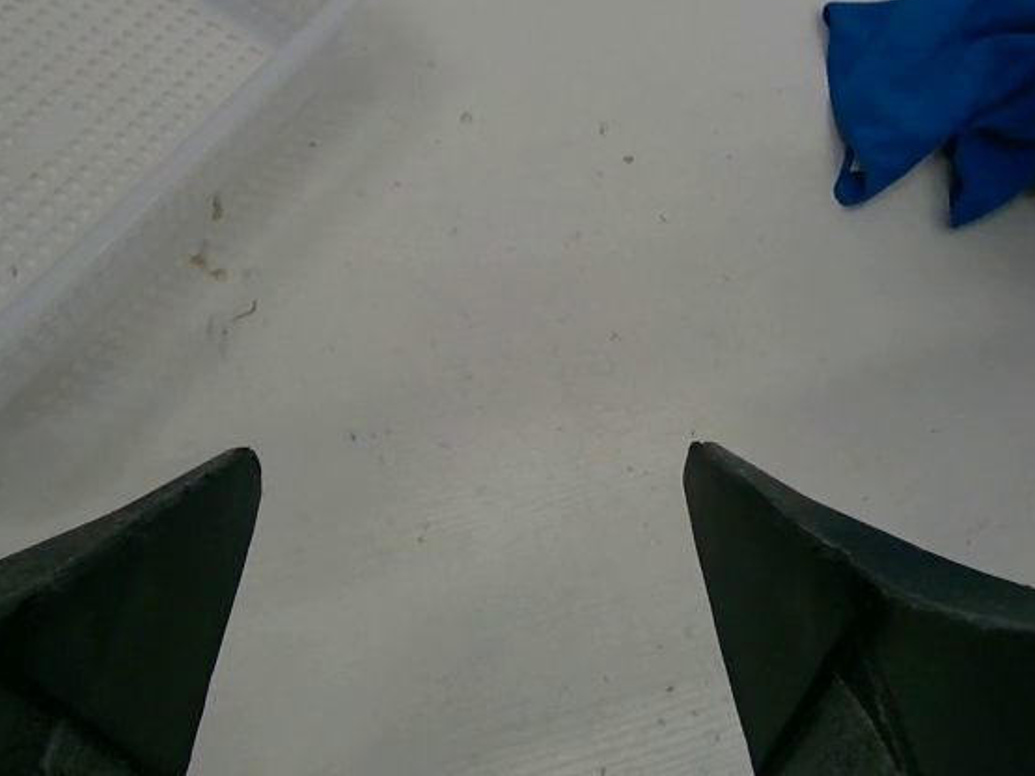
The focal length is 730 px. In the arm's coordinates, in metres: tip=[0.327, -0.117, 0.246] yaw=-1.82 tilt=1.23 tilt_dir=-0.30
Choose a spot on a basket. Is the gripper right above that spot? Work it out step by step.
Basket: at (114, 38)
Spot straight below the gripper: (423, 558)
Offset right in the image ≈ -0.201 m
Offset up in the image ≈ 0.299 m
Image right, in the arm's axes = (cos(yaw), sin(yaw)) = (cos(-1.82), sin(-1.82)) = (-0.247, -0.969)
Image up, in the arm's axes = (-sin(yaw), cos(yaw)) = (0.969, -0.247)
Move = offset right · image right + offset up · image up = -0.201 · (-0.247, -0.969) + 0.299 · (0.969, -0.247) = (0.339, 0.121) m
Goal = tip + move = (0.327, -0.117) + (0.339, 0.121) = (0.666, 0.004) m
Length of the move = √(0.339² + 0.121²) = 0.360 m
Lined up (within 0.02 m)? 0.360 ≥ 0.02, so no
